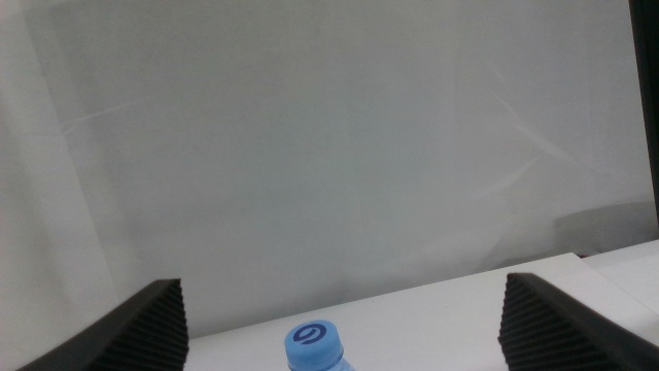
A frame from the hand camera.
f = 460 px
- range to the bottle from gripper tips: 15.4 centimetres
